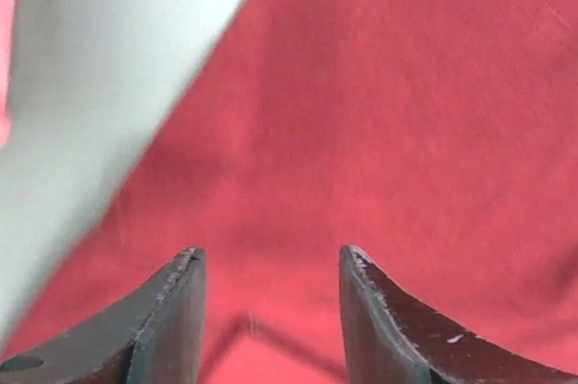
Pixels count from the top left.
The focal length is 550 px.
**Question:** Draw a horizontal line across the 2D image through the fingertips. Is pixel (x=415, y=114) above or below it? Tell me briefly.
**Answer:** Pixel (x=415, y=114) appears above the fingertips in the 2D image.

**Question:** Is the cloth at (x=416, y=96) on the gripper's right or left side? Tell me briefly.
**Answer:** Right for the cloth at (x=416, y=96).

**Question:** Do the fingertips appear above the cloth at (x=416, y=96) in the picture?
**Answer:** No.

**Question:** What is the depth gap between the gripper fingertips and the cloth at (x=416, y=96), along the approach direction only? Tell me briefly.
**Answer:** Still 8.2 centimeters.

